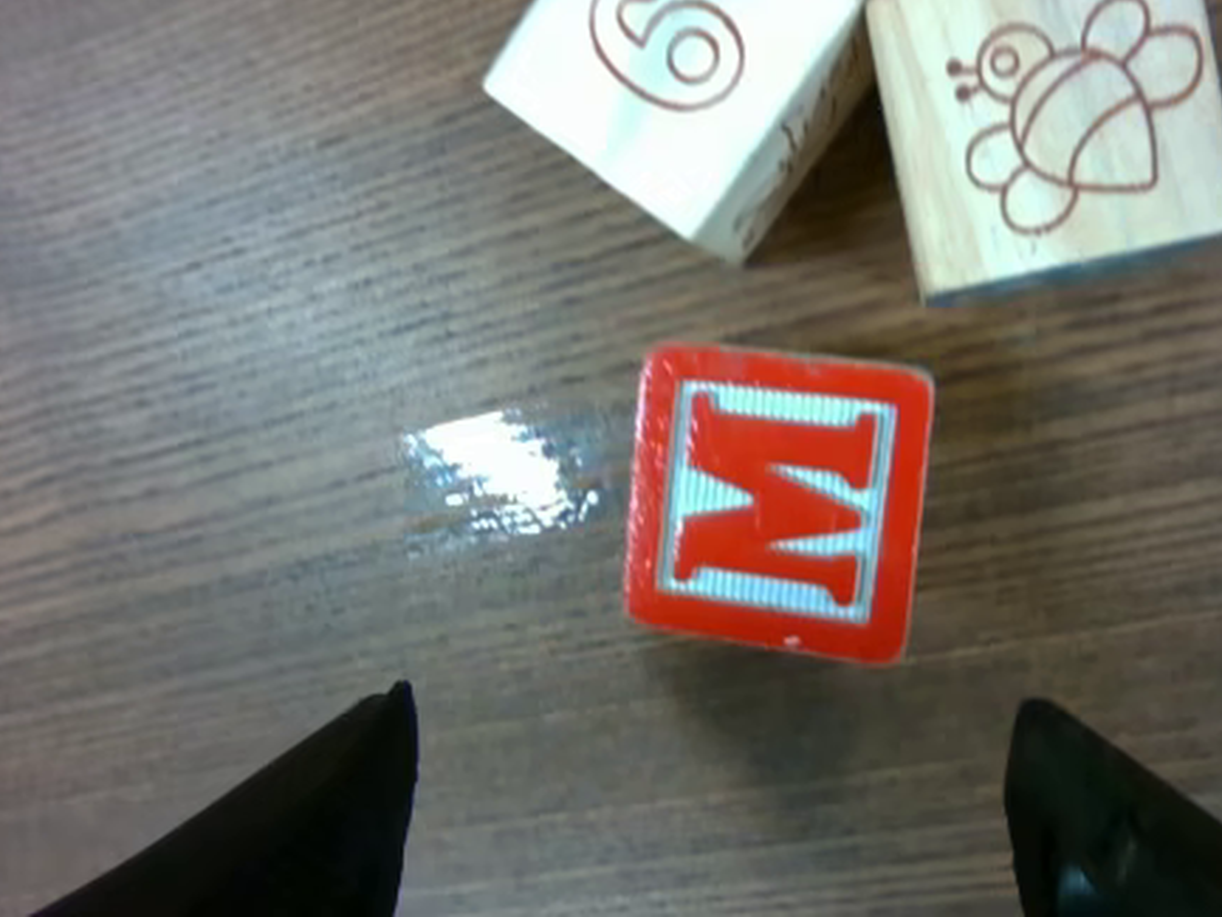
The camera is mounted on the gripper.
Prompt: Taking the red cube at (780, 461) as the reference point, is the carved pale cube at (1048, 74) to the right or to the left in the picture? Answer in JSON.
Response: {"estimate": "right"}

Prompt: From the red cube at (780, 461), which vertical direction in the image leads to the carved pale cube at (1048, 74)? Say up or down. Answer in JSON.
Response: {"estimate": "up"}

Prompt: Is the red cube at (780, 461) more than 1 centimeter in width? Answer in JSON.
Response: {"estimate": true}

